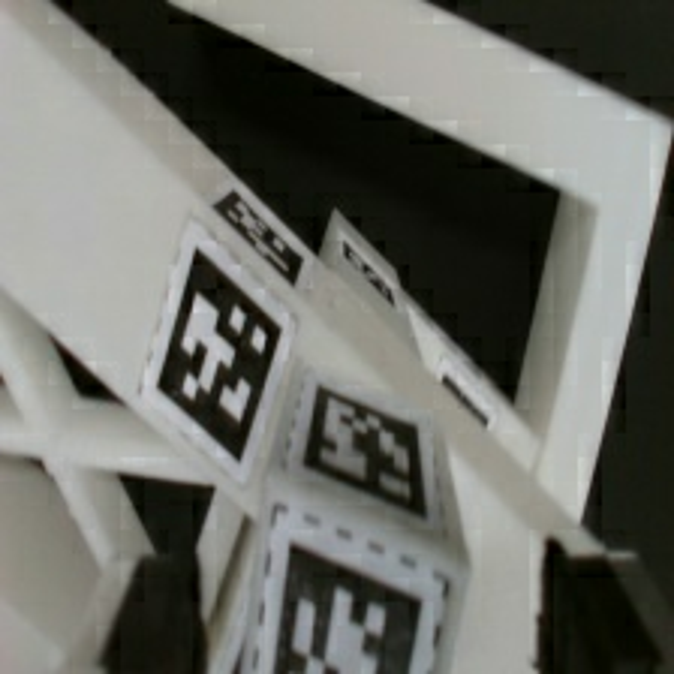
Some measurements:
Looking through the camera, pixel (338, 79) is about 15.7 cm away.
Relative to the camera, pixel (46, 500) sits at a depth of 14.8 cm.
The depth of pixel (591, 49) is 18.1 cm.
